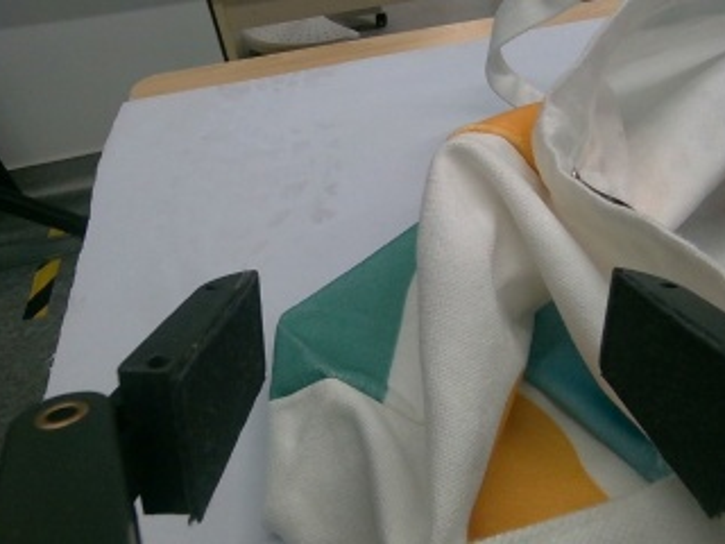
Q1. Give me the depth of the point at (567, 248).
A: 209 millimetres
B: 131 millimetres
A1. B: 131 millimetres

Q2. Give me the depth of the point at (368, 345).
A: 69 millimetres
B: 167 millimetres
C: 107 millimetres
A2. B: 167 millimetres

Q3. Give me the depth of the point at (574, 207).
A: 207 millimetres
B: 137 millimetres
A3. B: 137 millimetres

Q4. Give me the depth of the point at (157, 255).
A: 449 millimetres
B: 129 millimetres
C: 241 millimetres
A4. C: 241 millimetres

